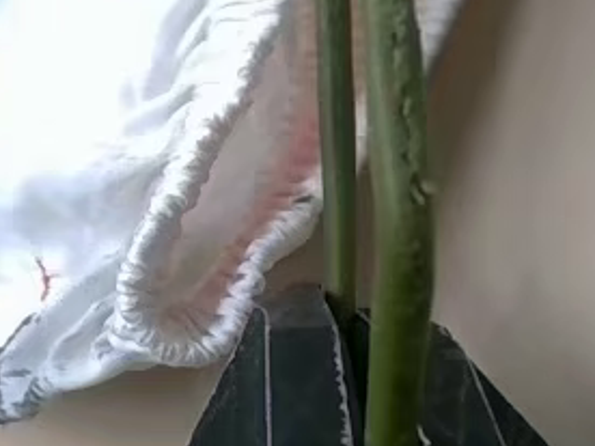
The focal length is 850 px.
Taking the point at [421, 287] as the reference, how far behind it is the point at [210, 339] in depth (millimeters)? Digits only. 57
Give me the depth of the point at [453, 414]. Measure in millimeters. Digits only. 67
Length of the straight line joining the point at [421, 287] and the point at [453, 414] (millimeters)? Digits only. 13
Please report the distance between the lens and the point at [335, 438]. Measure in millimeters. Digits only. 64
